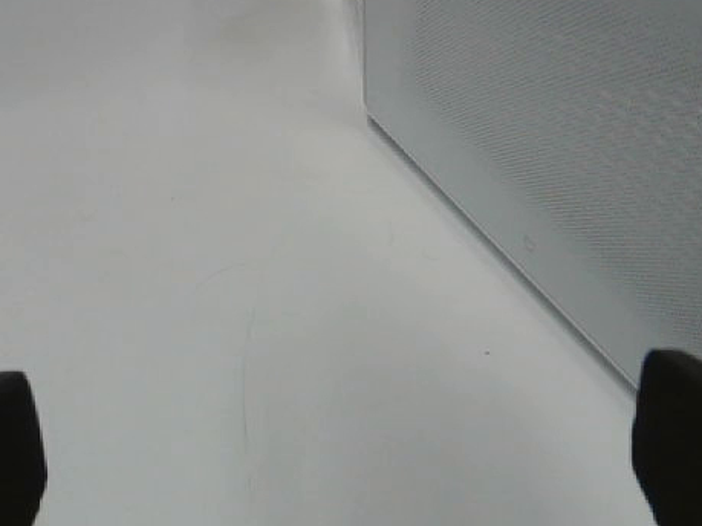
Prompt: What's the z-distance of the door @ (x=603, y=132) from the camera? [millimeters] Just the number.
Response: 332

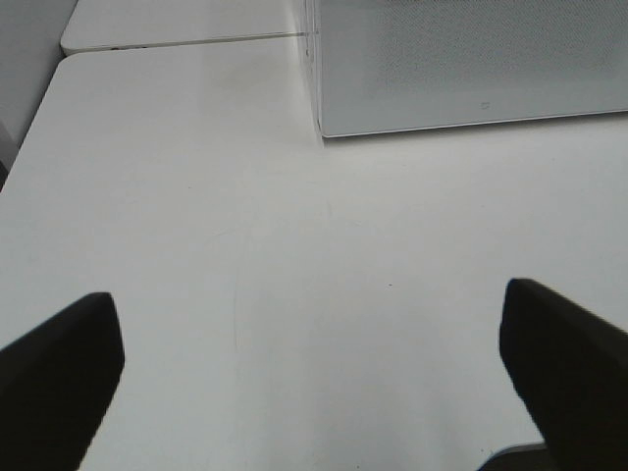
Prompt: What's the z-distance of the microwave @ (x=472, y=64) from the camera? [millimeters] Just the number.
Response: 477

